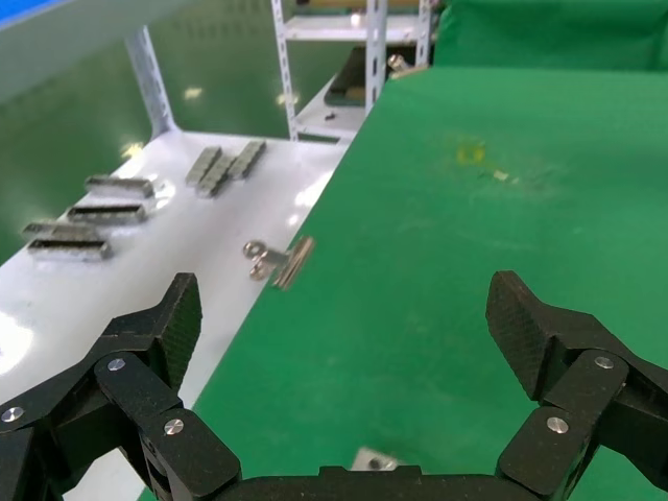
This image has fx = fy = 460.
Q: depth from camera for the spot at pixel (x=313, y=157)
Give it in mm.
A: 841 millimetres
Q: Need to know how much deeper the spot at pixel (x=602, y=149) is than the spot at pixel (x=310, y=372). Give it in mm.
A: 223 millimetres
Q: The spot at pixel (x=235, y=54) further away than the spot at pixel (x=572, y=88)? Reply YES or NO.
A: YES
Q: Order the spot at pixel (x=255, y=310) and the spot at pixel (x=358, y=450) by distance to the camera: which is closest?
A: The spot at pixel (x=358, y=450)
